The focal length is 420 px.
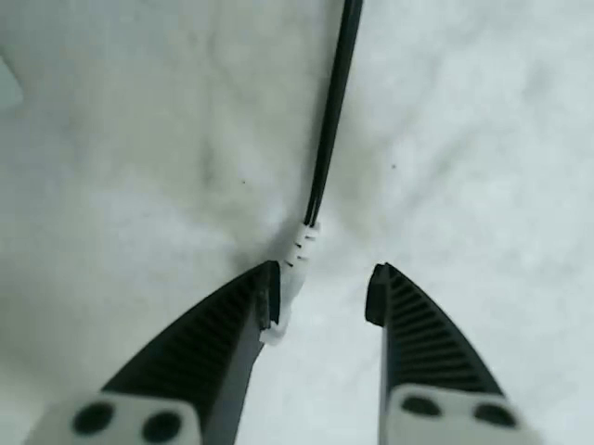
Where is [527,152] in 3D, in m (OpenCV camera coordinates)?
(0.066, -0.018, 0.118)

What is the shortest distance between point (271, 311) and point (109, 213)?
0.202 ft

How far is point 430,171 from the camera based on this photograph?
122mm

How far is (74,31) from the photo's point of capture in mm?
112

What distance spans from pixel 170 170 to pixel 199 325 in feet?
0.166

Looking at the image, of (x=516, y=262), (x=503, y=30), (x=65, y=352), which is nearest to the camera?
(x=503, y=30)

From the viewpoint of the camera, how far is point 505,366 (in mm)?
159

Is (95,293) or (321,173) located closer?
(321,173)

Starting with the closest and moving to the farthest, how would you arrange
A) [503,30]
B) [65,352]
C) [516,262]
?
[503,30] < [516,262] < [65,352]

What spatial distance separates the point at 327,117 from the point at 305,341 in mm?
88

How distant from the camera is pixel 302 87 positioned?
11.3cm

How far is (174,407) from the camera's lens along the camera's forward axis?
7.5cm

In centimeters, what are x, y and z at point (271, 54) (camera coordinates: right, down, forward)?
(-0.5, -4.2, 11.0)

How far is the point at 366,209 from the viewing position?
0.130 meters

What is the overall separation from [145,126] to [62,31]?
0.031 m

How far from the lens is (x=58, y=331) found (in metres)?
0.170

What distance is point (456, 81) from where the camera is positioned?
11.0cm

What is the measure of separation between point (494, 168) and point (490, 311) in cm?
5.5

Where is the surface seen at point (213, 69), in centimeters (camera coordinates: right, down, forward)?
(-2.1, -3.9, 11.3)

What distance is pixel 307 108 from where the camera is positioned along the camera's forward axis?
116 millimetres

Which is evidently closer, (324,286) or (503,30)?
(503,30)
